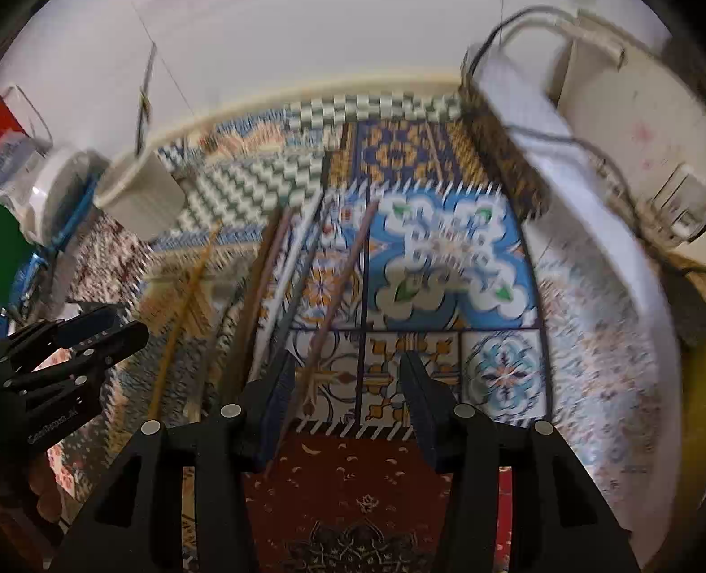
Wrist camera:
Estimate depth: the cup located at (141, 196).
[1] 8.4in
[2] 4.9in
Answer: 1
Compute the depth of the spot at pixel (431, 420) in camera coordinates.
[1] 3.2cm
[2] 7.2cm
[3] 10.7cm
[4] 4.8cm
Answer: 2
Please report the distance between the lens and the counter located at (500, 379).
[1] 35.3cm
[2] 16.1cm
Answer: 2
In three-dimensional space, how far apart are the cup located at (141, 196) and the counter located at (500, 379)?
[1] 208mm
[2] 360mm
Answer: 2
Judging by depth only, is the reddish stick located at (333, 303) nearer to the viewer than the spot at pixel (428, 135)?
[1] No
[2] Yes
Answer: 2
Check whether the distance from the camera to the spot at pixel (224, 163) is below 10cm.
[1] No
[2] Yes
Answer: 1
